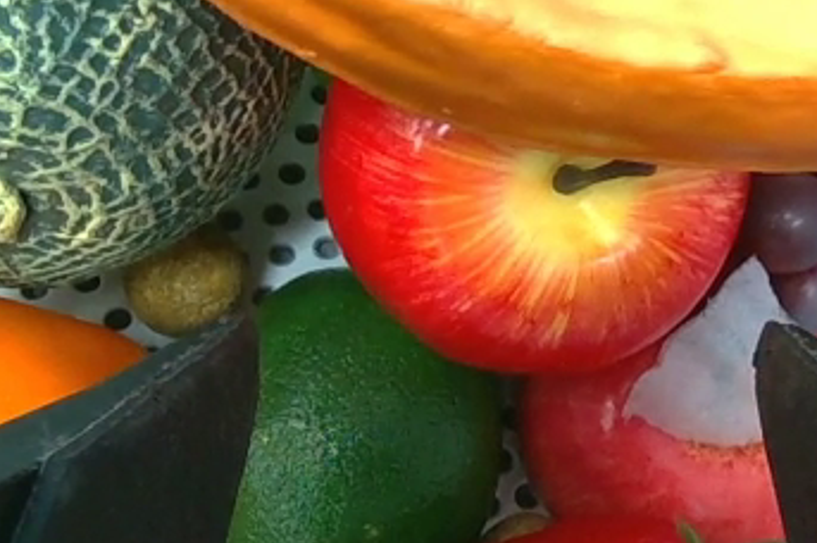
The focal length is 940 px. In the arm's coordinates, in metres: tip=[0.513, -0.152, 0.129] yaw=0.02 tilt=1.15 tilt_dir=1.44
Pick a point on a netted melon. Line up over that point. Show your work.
Netted melon: at (51, 70)
Where the gripper would land: (477, 358)
Error right in the image: about -0.070 m
Error up in the image: about 0.038 m
Image right, in the arm's axes = (cos(yaw), sin(yaw)) = (cos(0.02), sin(0.02)) = (1.000, 0.020)
Image up, in the arm's axes = (-sin(yaw), cos(yaw)) = (-0.020, 1.000)
Move = error right * image right + error up * image up = -0.070 * (1.000, 0.020) + 0.038 * (-0.020, 1.000) = (-0.071, 0.037) m
Goal = tip + move = (0.513, -0.152) + (-0.071, 0.037) = (0.442, -0.115) m
Distance to move = sqrt((-0.071)^2 + 0.037^2) = 0.080 m
Already lined up (within 0.02 m)? 0.080 >= 0.02, so no
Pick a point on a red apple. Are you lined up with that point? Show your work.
Red apple: at (522, 260)
Where the gripper would land: (477, 358)
Error right in the image: about 0.003 m
Error up in the image: about 0.015 m
Image right, in the arm's axes = (cos(yaw), sin(yaw)) = (cos(0.02), sin(0.02)) = (1.000, 0.020)
Image up, in the arm's axes = (-sin(yaw), cos(yaw)) = (-0.020, 1.000)
Move = error right * image right + error up * image up = 0.003 * (1.000, 0.020) + 0.015 * (-0.020, 1.000) = (0.003, 0.015) m
Goal = tip + move = (0.513, -0.152) + (0.003, 0.015) = (0.516, -0.137) m
Distance to move = sqrt(0.003^2 + 0.015^2) = 0.015 m
Lined up (within 0.02 m)? 0.015 < 0.02, so yes
